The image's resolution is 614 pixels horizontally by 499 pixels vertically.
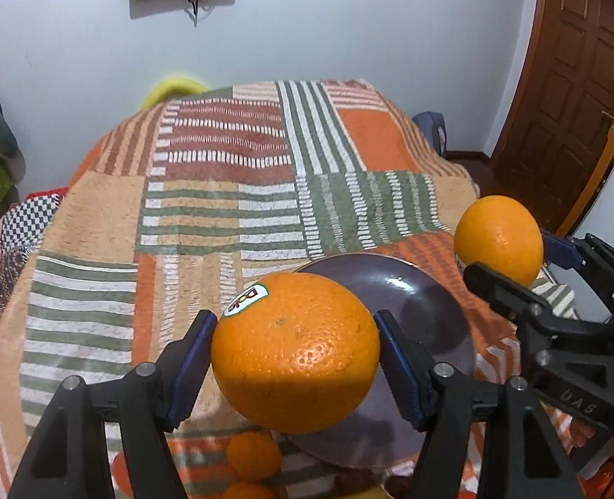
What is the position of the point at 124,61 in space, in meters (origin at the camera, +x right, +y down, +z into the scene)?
(-0.713, -0.740, 0.719)

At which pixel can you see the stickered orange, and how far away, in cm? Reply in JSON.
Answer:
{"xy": [295, 350], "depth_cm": 8.4}

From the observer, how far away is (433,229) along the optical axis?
37.8 centimetres

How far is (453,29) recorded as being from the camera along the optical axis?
3.240ft

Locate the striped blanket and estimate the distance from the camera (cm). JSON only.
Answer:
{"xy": [214, 204], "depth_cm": 32.3}

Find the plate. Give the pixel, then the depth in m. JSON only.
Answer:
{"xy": [435, 307], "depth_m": 0.240}

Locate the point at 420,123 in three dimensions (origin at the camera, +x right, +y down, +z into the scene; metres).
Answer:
(0.590, -0.643, 1.237)

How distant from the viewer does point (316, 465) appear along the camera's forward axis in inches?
6.14

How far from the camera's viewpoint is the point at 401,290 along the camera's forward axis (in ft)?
0.825

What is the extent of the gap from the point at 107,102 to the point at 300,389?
1.282 m

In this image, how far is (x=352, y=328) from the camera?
0.093 metres

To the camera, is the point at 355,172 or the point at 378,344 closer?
the point at 378,344

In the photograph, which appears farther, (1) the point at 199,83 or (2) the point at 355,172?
(1) the point at 199,83

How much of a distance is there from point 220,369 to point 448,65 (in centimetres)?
174.9

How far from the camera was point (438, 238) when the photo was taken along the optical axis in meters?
0.324

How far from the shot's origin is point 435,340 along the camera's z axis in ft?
0.729

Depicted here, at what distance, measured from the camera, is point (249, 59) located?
0.925m

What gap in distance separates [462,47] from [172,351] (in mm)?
1824

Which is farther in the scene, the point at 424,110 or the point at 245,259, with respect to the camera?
the point at 424,110

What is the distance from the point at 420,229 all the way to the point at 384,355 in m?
0.321
